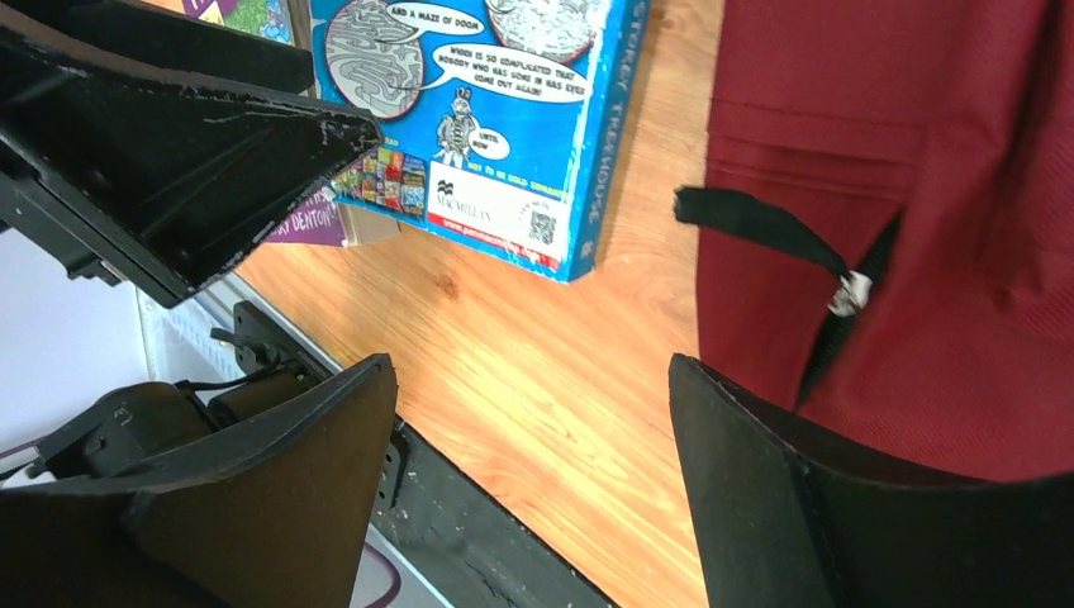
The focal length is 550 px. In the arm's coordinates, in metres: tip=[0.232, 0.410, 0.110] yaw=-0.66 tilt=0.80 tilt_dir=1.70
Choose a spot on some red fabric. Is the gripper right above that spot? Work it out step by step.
Red fabric: pixel (893, 108)
Spot straight below the gripper: (657, 280)
Offset right in the image ≈ 0.073 m
Offset up in the image ≈ 0.066 m
Image right, in the arm's axes = (cos(yaw), sin(yaw)) = (cos(-0.66), sin(-0.66)) = (0.790, -0.613)
Image up, in the arm's axes = (-sin(yaw), cos(yaw)) = (0.613, 0.790)
Move = offset right * image right + offset up * image up = 0.073 * (0.790, -0.613) + 0.066 * (0.613, 0.790) = (0.098, 0.007) m
Goal = tip + move = (0.232, 0.410) + (0.098, 0.007) = (0.330, 0.417) m
Distance to move = sqrt(0.098^2 + 0.007^2) = 0.098 m
Lined up (within 0.02 m)? 0.098 >= 0.02, so no
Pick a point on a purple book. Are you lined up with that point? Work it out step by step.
Purple book: pixel (310, 227)
Spot straight below the gripper: (657, 280)
Offset right in the image ≈ -0.195 m
Offset up in the image ≈ 0.004 m
Image right, in the arm's axes = (cos(yaw), sin(yaw)) = (cos(-0.66), sin(-0.66)) = (0.790, -0.613)
Image up, in the arm's axes = (-sin(yaw), cos(yaw)) = (0.613, 0.790)
Move = offset right * image right + offset up * image up = -0.195 * (0.790, -0.613) + 0.004 * (0.613, 0.790) = (-0.152, 0.123) m
Goal = tip + move = (0.232, 0.410) + (-0.152, 0.123) = (0.080, 0.533) m
Distance to move = sqrt((-0.152)^2 + 0.123^2) = 0.196 m
Lined up (within 0.02 m)? 0.196 >= 0.02, so no
